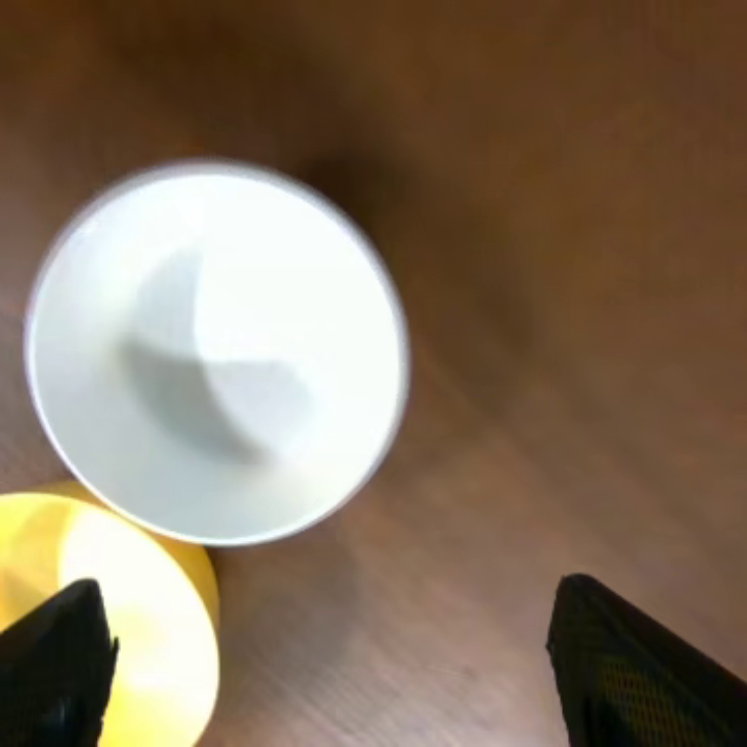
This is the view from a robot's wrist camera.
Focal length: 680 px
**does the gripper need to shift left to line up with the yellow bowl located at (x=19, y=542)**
yep

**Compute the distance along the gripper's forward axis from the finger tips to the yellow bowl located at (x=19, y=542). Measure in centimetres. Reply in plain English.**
Only counting the approach direction, the yellow bowl located at (x=19, y=542) is forward of the fingertip plane by 15.0 cm.

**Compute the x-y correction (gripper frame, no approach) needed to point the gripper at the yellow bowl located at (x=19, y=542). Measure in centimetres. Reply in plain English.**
To line the gripper up with the yellow bowl located at (x=19, y=542) in its own frame, it should move 13.3 cm left and 11.4 cm down.

